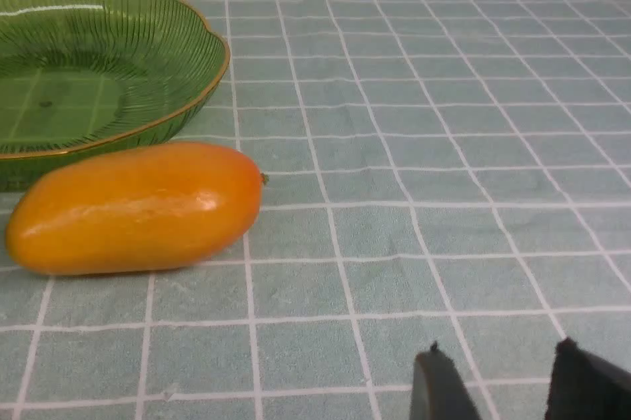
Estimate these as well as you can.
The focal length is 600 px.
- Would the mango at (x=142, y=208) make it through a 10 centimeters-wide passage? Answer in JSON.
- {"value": true}
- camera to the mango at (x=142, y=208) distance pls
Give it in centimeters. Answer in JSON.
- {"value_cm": 26.3}
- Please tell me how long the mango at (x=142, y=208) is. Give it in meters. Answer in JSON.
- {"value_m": 0.114}
